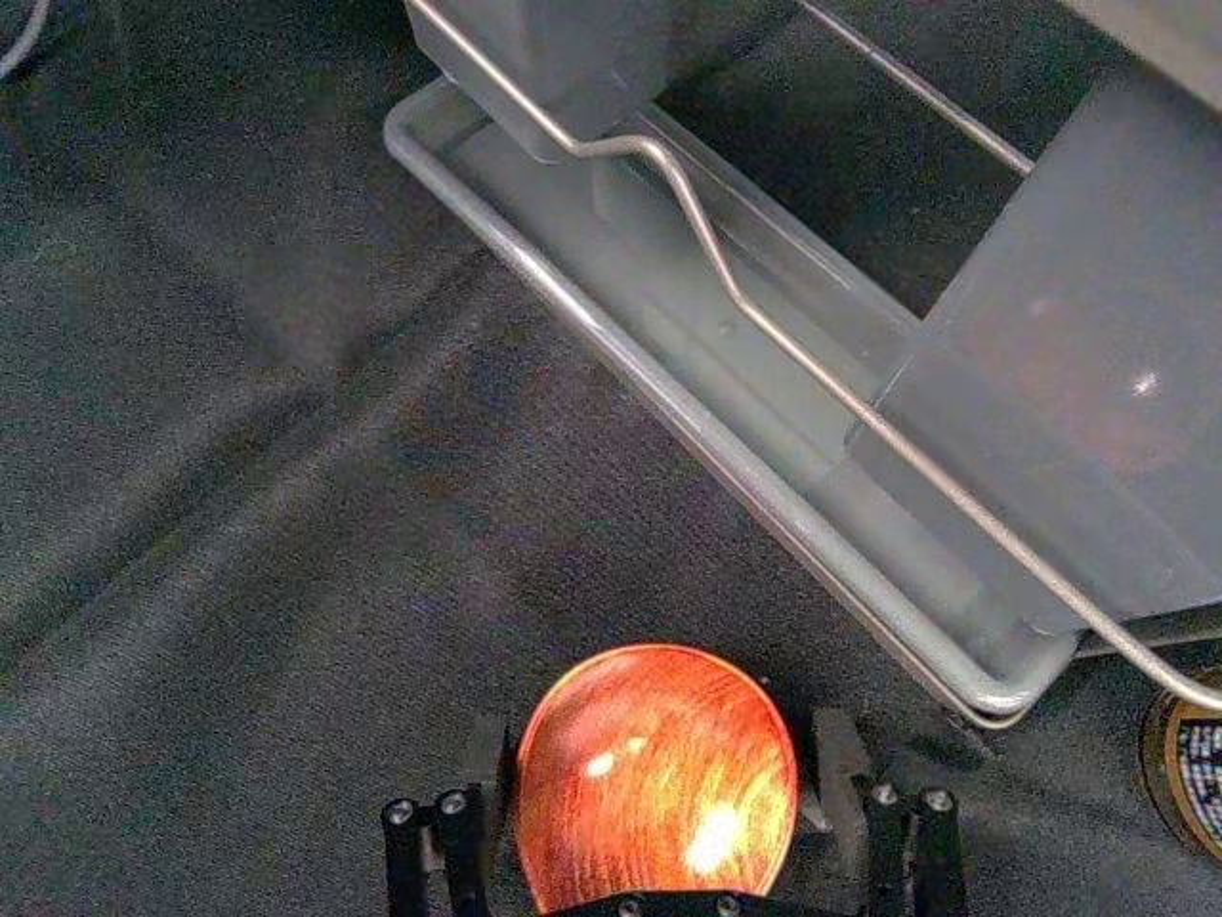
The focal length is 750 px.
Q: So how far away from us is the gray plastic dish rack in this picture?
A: 14.7cm
